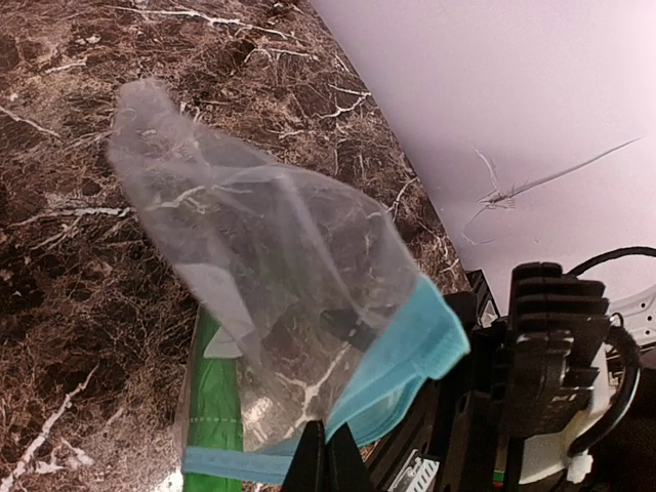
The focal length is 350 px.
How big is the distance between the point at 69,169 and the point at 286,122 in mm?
263

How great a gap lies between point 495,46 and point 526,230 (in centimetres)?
34.3

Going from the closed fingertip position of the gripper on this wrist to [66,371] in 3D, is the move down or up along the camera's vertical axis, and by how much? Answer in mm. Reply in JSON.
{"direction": "down", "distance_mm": 32}

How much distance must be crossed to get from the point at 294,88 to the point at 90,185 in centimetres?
30.6

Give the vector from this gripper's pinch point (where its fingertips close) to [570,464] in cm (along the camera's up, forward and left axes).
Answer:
(-4.6, 1.8, -11.3)

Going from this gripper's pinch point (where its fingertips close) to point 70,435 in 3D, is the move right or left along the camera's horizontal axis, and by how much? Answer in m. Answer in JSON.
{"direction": "left", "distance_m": 0.173}

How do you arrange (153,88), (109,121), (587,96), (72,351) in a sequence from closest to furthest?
(72,351) → (109,121) → (153,88) → (587,96)

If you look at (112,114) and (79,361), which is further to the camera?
(112,114)

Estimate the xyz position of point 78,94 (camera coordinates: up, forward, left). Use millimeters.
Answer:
(137, 244, 216)

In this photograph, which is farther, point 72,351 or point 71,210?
point 71,210

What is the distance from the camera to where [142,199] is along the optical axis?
0.261m

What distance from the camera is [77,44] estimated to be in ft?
0.820

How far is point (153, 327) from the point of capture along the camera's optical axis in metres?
0.244

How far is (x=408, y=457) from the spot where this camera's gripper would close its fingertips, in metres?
0.368

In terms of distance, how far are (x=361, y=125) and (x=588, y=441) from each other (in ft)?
1.664

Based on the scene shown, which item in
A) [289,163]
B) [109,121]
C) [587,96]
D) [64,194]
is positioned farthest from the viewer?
[587,96]

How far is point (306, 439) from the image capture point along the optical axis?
0.078 meters

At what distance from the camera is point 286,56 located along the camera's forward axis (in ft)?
1.507

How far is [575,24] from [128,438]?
774 millimetres

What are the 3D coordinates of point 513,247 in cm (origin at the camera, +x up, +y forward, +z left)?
(-0.1, 62.2, -38.2)

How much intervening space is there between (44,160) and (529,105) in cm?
67.1

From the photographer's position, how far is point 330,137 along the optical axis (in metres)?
0.464

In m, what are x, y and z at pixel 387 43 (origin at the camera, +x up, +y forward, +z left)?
(0.399, 0.602, -0.135)

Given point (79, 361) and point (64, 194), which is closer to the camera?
point (79, 361)

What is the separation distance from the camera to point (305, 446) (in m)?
0.075

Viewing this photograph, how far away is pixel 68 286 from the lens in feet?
0.681

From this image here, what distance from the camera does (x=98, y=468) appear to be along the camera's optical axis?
0.178 meters
